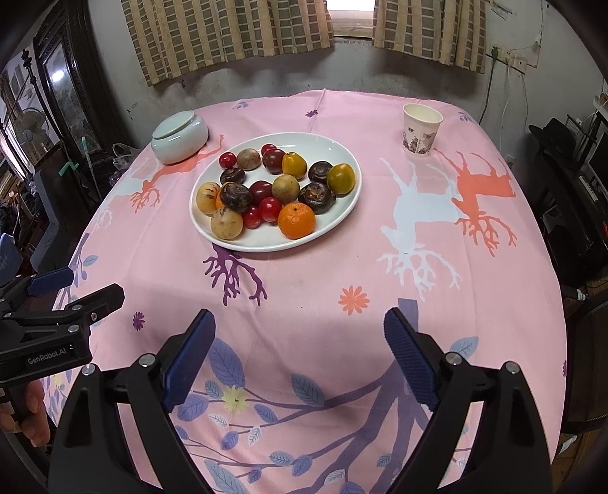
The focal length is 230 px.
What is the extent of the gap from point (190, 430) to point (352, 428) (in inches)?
6.84

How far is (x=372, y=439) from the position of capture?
0.164m

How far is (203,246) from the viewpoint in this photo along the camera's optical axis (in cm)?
31.2

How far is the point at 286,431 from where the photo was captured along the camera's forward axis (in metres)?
0.179

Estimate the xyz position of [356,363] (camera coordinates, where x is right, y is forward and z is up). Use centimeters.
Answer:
(5.6, 21.1, -11.6)

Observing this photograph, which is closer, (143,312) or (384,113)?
(143,312)

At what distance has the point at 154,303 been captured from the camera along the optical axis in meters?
0.270

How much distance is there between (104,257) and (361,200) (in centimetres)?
45.6

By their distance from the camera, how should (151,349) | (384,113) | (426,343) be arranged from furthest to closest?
(384,113)
(151,349)
(426,343)

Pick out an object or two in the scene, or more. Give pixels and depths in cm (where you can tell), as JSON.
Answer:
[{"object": "dark fruit", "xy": [236, 197], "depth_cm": 26.3}, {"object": "white plate", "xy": [330, 217]}, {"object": "paper cup", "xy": [422, 129], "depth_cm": 30.5}]

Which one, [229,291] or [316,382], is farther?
[229,291]

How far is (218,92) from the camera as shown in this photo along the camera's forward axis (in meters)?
0.921

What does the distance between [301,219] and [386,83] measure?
3.105ft

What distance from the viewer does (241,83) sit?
0.879 m

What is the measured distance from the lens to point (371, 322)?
9.10 inches

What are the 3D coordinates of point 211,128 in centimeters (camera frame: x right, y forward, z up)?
(-21.6, 48.3, 29.1)

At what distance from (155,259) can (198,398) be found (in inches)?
8.43

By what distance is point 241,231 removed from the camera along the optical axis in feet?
0.948
